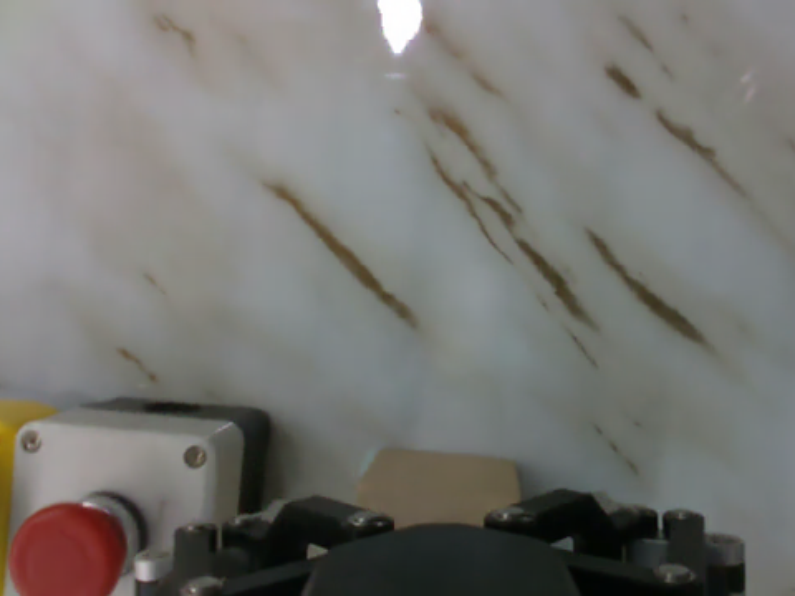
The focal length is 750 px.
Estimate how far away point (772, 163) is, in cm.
31.9
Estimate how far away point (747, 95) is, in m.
0.320
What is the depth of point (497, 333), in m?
0.322
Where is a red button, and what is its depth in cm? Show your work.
Location: (70, 543)
Opposite edges: (10, 549), (125, 549)
Span in the image = 125 − 10 = 115 px
True span ≈ 3.4 cm
Depth = focal length × true span / span in the image = 750 × 3.4 / 115 = 22.2 cm
